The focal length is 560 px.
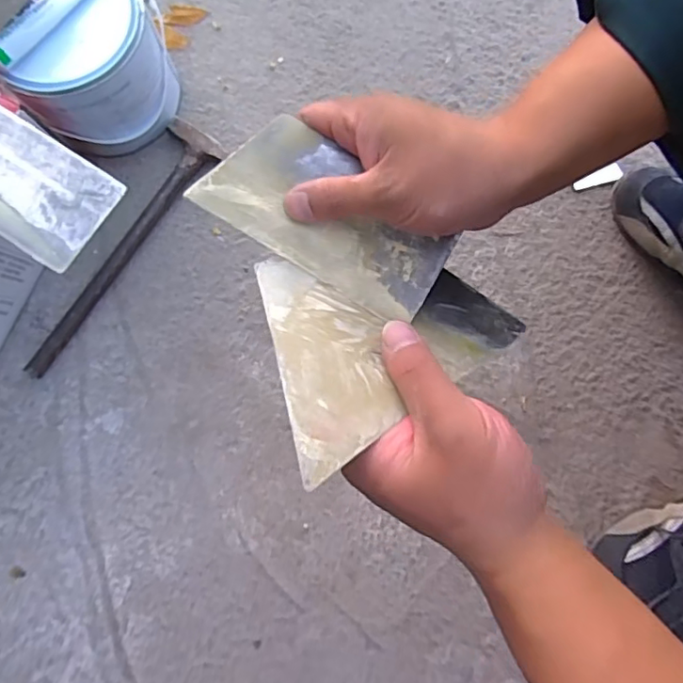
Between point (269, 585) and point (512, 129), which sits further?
point (269, 585)

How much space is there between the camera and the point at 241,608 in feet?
2.028

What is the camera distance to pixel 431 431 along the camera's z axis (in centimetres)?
27.1

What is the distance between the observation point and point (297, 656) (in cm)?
62.4

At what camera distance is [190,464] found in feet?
2.042

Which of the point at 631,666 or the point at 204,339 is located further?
the point at 204,339

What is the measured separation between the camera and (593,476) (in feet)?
2.128

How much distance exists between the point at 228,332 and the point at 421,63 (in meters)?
0.400

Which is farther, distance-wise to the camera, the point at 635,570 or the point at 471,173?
the point at 635,570

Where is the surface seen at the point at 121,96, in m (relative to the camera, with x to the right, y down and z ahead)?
(-0.219, -0.244, 0.514)

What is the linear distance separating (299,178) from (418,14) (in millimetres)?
477

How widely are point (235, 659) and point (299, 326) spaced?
1.499ft

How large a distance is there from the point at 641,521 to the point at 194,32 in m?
0.732

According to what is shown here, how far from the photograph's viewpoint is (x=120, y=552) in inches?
24.53

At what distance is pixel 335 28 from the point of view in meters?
0.639

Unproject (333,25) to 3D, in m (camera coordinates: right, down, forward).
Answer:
(-0.010, -0.397, 0.640)

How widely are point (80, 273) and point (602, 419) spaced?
591 millimetres

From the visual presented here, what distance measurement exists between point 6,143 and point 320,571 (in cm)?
49.7

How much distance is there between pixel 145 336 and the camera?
2.050 feet

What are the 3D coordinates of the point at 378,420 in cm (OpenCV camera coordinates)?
(1.7, 3.4, 28.7)

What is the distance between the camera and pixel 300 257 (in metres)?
0.314
